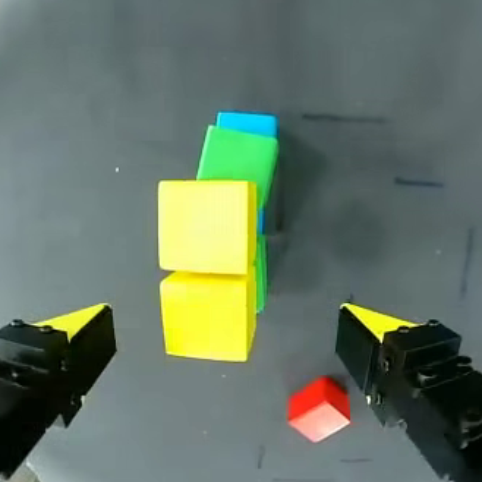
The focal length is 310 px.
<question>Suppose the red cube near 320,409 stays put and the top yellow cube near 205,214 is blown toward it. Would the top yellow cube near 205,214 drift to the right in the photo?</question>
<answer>Yes</answer>
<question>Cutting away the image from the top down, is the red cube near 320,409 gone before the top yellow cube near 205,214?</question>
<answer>No</answer>
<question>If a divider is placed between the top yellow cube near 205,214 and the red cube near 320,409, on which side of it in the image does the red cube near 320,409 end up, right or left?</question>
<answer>Right</answer>
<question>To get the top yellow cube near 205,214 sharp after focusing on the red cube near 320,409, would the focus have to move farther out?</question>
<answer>No</answer>
